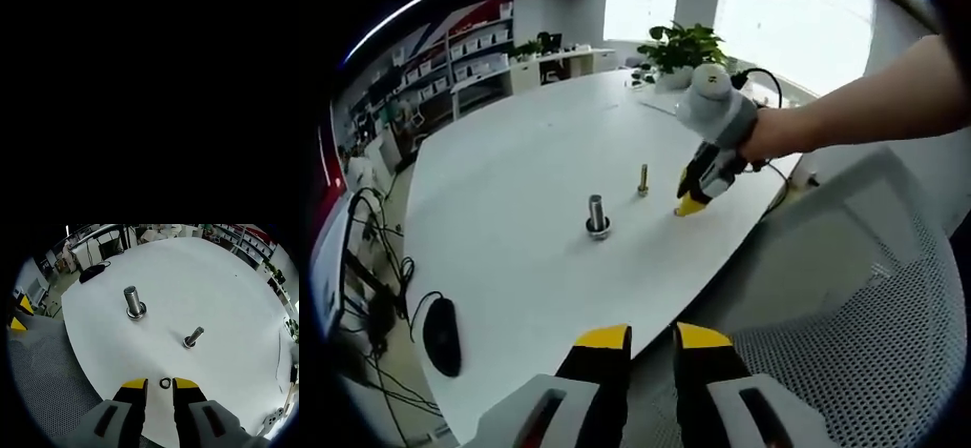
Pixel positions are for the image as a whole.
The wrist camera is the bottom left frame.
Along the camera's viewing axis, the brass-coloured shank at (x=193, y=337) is 12.8 centimeters out.
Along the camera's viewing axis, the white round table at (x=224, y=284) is 22.6 centimeters out.
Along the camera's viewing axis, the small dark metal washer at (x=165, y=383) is 14.1 centimeters out.
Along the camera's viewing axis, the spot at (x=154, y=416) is 12.0 centimeters out.
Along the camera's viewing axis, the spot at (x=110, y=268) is 26.4 centimeters out.
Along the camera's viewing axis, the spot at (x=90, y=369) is 14.9 centimeters out.
